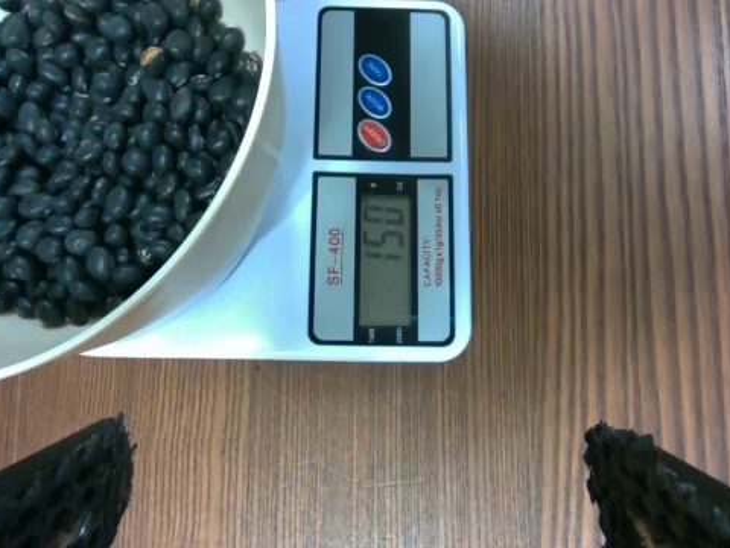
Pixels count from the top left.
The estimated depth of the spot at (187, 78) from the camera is seventeen centimetres.
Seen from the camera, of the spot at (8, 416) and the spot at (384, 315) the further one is the spot at (8, 416).
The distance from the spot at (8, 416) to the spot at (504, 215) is twenty-three centimetres.
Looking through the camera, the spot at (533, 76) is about twenty-two centimetres away.
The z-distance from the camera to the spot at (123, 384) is twenty-one centimetres.
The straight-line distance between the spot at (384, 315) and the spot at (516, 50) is thirteen centimetres.
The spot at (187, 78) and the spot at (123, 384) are thirteen centimetres apart.
